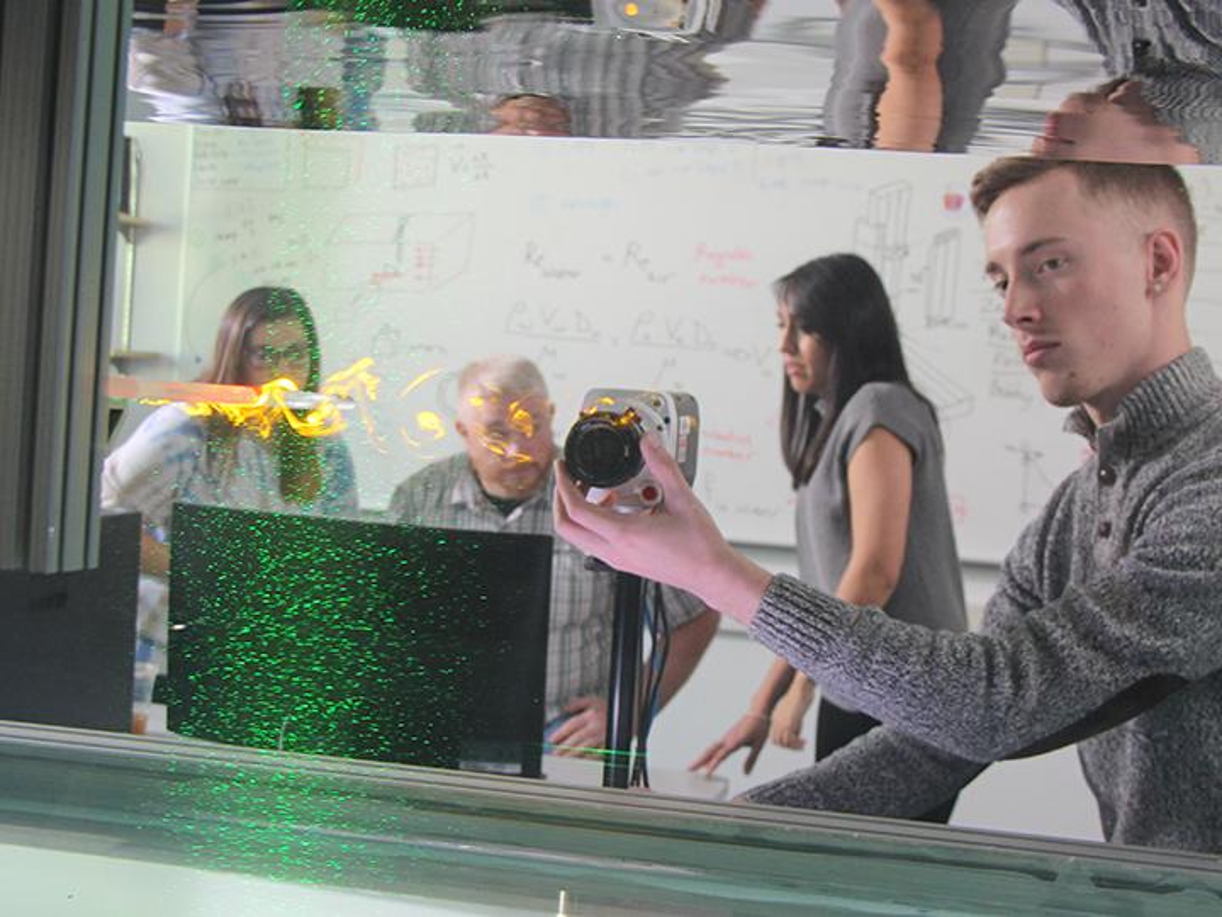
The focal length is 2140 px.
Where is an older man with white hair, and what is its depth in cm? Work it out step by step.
Position in the image: (526, 508)
Edges: (459, 379), (659, 705)
Span in pixels = sqrt((659 - 459)^2 + (705 - 379)^2) = 382 px
Real span ≈ 63.5 cm
Depth = focal length * real span / span in pixels = 2140 * 63.5 / 382 = 355.7 cm
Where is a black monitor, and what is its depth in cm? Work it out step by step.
Position in the image: (358, 637)
Edges: (172, 613), (545, 664)
Span in pixels = sqrt((545 - 172)^2 + (664 - 613)^2) = 376 px
Real span ≈ 55.9 cm
Depth = focal length * real span / span in pixels = 2140 * 55.9 / 376 = 318.2 cm
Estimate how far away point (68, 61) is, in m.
2.17
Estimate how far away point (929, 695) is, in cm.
291.7
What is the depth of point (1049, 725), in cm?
294.3
